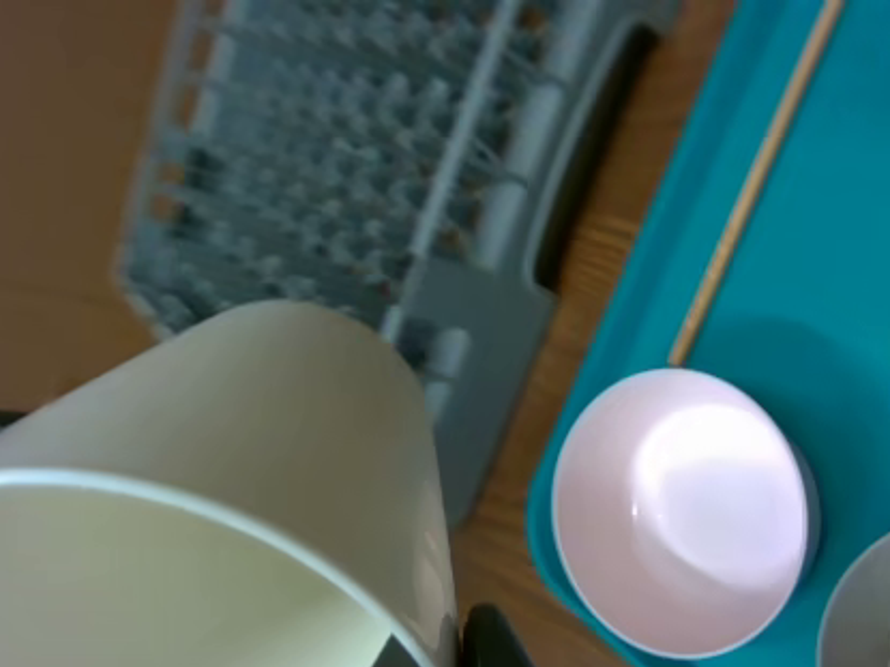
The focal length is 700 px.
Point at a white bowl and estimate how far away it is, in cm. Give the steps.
Location: (685, 500)
Endpoints: (587, 605), (771, 422)
Apparent size = √((771 - 587)² + (605 - 422)²) = 260 px
True size ≈ 11.5 cm
Depth = focal length · true size / apparent size = 700 · 11.5 / 260 = 31.0 cm
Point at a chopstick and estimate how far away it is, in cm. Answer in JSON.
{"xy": [775, 138], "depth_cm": 32.2}
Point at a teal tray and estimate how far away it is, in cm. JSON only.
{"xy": [798, 339], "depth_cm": 30.7}
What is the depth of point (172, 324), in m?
0.606
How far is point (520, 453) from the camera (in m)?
0.425
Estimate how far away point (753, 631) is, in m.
0.258
